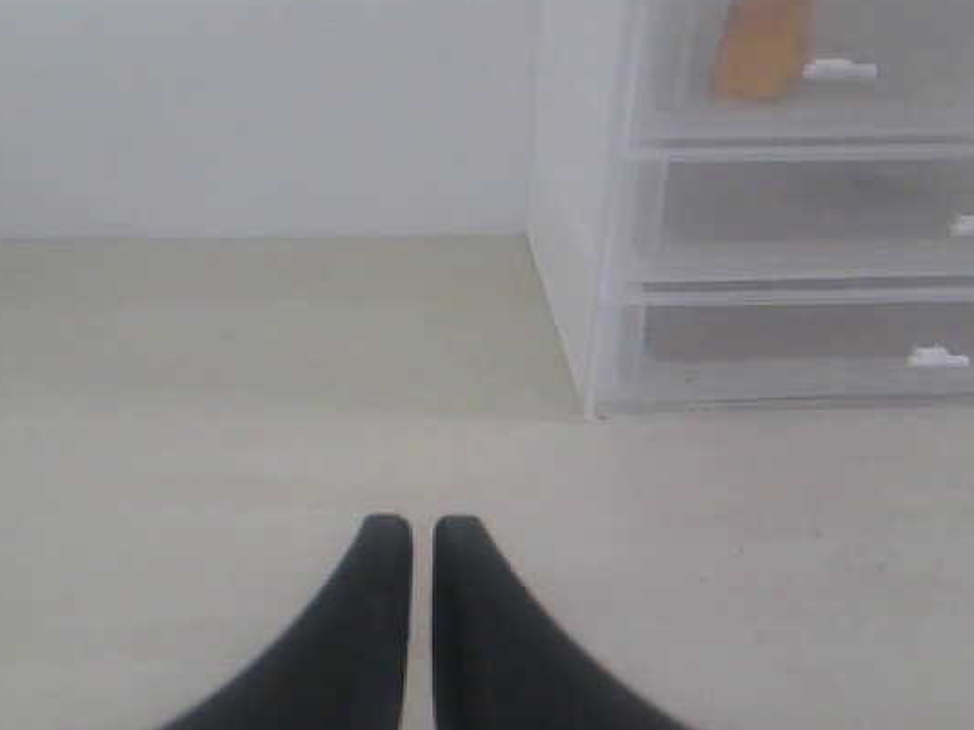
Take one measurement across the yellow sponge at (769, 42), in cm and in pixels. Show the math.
True size ≈ 3.8 cm
Opposite edges: (723, 39), (808, 46)
Size in the image = √((808 - 723)² + (46 - 39)²) = 85 px
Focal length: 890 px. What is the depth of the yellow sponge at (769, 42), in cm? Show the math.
Depth = focal length · true size / size in the image = 890 · 3.8 / 85 = 39.8 cm
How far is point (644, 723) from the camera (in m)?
0.069
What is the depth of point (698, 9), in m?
0.377
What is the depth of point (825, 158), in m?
0.415
